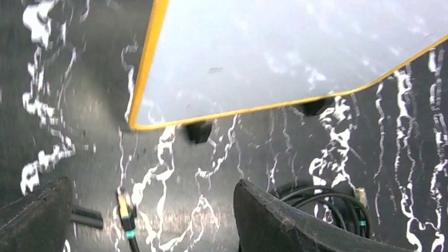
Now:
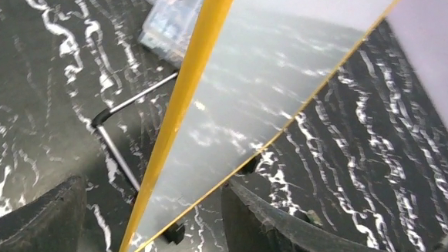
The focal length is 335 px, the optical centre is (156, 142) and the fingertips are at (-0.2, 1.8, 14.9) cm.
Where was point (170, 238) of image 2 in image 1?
[193, 136]
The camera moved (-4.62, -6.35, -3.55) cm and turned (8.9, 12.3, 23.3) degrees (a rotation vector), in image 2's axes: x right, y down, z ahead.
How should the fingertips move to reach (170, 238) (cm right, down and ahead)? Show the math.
Same point in image 1: (193, 136)
Lens distortion: small
Corrected for the turn = (193, 136) rotated by (-8.9, -12.3, -23.3) degrees = (128, 187)
Disparity in y = 187 - 238 = -51 px
Pixels from centre = 187 - 142 = 45 px
Depth = (focal length * move down - pixels from centre * move ahead) / disparity = (335 * (-6.35) - 45 * (-3.55)) / (-51) = (-2127.25 - (-159.75)) / (-51) = -1967.5 / (-51) = 38.6 cm
Right of the camera = (x - centre x) * depth / focal length = (170 - 156) * 38.6 / 335 = 1.6 cm
Down from the camera = (y - centre y) * depth / focal length = (238 - 142) * 38.6 / 335 = 11.1 cm
Offset = (right, down, depth) - fingertips = (1.6, 11.1, 38.6) - (-0.2, 1.8, 14.9) = (1.8, 9.3, 23.7) cm
Between the fingers? no
